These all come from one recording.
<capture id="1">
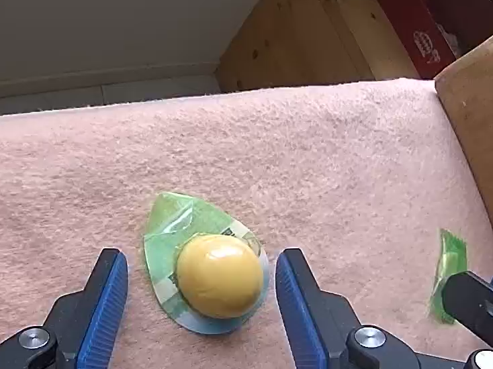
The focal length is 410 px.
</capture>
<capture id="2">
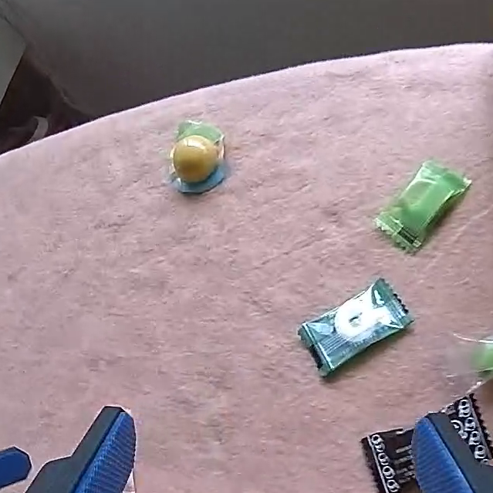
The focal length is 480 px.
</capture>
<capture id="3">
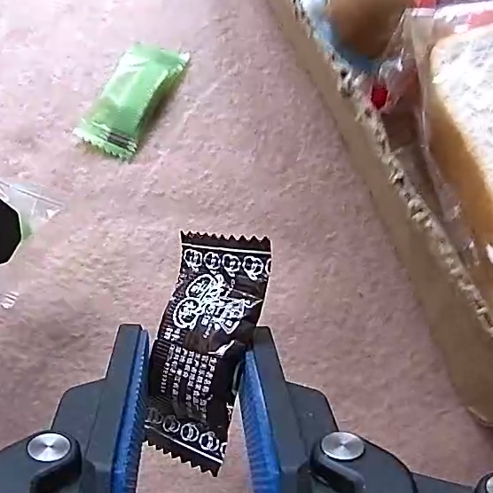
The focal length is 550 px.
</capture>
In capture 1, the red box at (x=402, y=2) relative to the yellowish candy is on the right.
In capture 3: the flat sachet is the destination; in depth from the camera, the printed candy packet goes farther
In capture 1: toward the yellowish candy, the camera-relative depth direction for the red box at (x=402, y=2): closer
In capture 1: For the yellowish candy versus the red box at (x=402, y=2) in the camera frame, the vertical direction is down.
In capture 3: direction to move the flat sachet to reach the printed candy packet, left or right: right
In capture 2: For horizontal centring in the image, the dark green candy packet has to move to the left.
